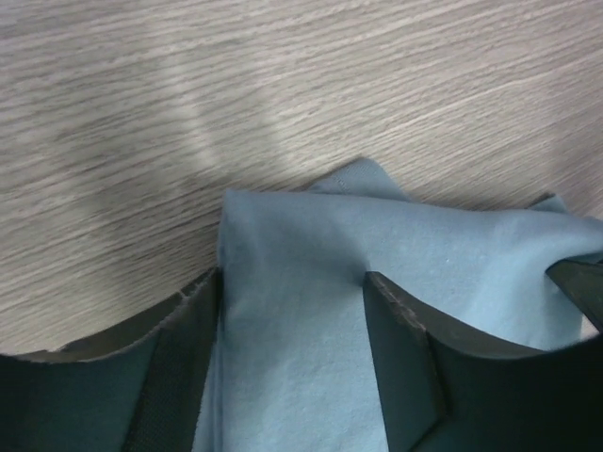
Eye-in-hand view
How far are the fingers' ends from the blue-grey cloth at pixel (292, 385)? In meters, please. Digits only. Answer: 0.05
